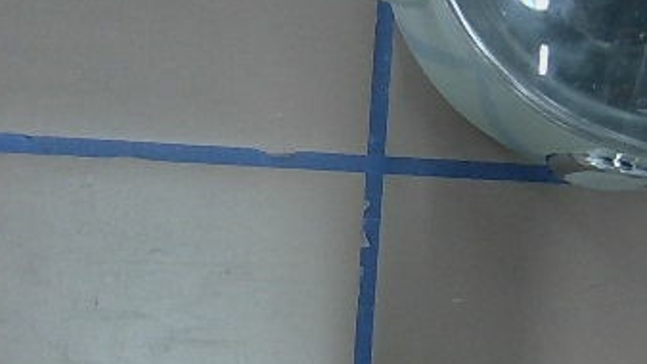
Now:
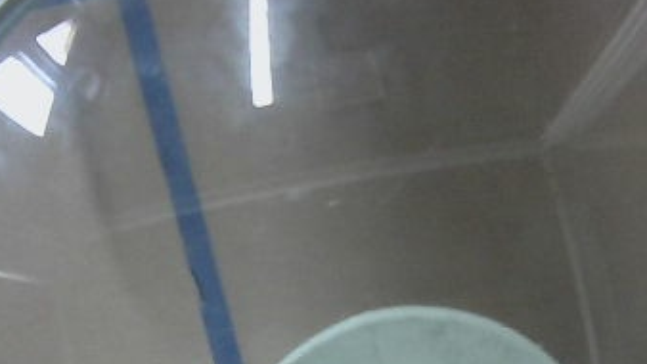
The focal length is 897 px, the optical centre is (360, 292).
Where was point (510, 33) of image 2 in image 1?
out of view
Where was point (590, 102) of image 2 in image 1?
out of view
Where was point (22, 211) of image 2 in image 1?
out of view
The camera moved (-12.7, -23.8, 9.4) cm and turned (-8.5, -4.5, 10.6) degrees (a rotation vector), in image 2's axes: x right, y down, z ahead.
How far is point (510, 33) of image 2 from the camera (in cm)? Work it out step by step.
In image 1: out of view, so can't triangulate
Estimated depth ≈ 31.1 cm
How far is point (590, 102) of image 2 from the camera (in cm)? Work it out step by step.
In image 1: out of view, so can't triangulate
Estimated depth ≈ 31.8 cm
